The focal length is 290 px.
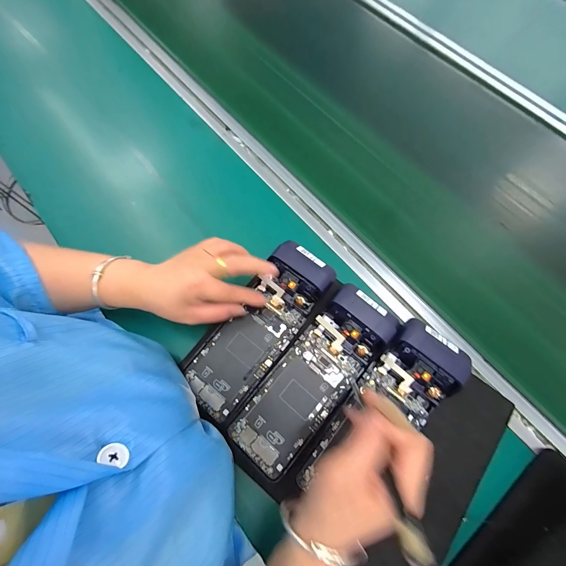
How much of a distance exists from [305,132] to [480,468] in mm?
565

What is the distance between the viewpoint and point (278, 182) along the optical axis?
46.1cm

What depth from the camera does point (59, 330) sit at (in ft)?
0.74

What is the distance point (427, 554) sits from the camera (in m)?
0.17

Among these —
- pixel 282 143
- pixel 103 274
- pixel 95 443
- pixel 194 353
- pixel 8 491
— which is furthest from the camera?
pixel 282 143

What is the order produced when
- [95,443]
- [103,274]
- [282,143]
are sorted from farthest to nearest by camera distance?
1. [282,143]
2. [103,274]
3. [95,443]

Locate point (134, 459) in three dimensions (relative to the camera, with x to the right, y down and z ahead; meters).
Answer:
(-0.106, 0.126, 0.204)

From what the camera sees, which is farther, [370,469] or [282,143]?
[282,143]

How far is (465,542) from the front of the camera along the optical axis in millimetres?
300

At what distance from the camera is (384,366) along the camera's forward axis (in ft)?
1.08

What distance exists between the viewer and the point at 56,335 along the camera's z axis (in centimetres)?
22.2

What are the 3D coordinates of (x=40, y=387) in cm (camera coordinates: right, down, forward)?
(-16.7, 7.2, 19.7)

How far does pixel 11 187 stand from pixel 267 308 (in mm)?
1373

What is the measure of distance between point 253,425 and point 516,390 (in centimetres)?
33.0

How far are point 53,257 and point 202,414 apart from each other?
0.24 m

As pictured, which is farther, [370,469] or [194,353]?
[194,353]

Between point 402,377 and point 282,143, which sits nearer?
point 402,377

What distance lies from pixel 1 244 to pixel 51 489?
24.3 cm

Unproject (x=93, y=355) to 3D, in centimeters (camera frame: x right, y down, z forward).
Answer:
(-15.5, 5.9, 23.4)

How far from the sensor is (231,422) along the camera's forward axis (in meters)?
0.32

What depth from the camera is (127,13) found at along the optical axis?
1.886 feet

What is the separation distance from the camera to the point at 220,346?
1.147 feet

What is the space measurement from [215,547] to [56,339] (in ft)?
0.63
